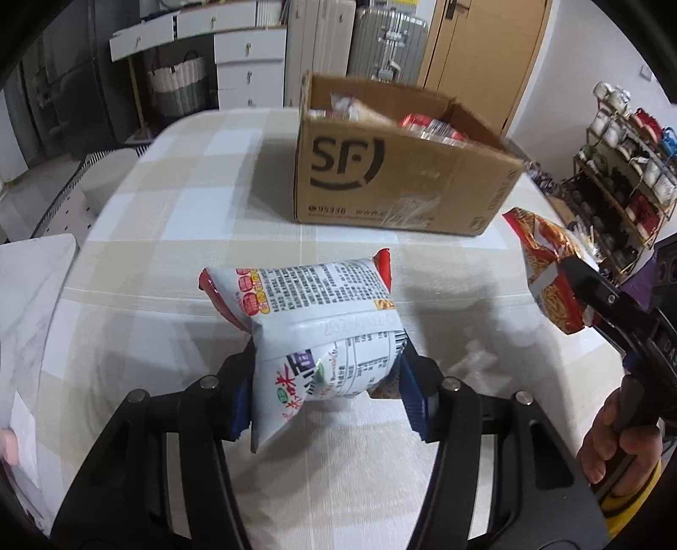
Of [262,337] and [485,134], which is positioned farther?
[485,134]

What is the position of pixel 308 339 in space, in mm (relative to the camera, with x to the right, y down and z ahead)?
(-8, 26, 90)

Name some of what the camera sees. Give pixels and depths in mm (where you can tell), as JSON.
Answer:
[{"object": "shoe rack", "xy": [622, 169]}, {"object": "pale cushion", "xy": [30, 317]}, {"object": "checked tablecloth", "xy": [169, 237], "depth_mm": 217}, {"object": "open cardboard SF box", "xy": [381, 182], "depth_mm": 196}, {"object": "wooden door", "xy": [478, 47]}]

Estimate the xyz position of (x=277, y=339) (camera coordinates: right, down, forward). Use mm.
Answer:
(-19, 26, 89)

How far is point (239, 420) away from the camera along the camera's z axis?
2.68 inches

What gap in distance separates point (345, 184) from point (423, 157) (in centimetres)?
6.5

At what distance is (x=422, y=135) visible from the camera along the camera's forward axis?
162 mm

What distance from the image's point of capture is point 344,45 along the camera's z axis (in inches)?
35.57

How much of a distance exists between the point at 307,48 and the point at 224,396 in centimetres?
136.4

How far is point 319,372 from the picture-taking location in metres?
0.088

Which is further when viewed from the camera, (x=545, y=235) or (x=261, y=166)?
(x=261, y=166)

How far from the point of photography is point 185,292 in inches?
7.33

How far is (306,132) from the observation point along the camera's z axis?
0.525 ft

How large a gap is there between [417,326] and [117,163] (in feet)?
3.893

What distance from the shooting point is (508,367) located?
17.4 centimetres

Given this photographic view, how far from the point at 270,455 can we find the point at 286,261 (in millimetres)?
149

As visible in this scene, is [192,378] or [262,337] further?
[192,378]

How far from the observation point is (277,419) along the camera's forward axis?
80mm
